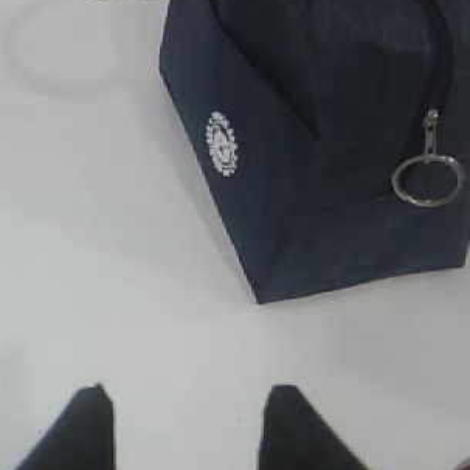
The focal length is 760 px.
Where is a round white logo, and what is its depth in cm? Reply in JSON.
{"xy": [222, 145], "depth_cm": 39.2}
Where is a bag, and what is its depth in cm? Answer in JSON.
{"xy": [352, 31], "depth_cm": 28.6}
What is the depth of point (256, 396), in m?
0.377
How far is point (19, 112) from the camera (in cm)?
50.5
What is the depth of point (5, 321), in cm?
40.5
